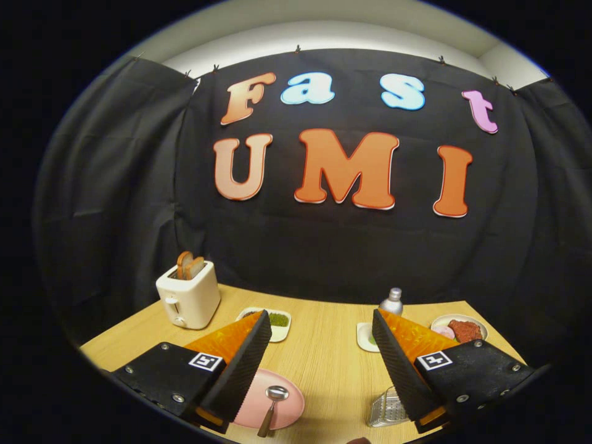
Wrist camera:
The segment joining the shaker at pixel (392, 301) and the counter at pixel (325, 357) has a length of 231 millimetres.
A straight line from the toaster at pixel (189, 296) to the surface at (444, 226) would be 845 millimetres long.
The toaster at pixel (189, 296) appears at a camera distance of 432 millimetres.
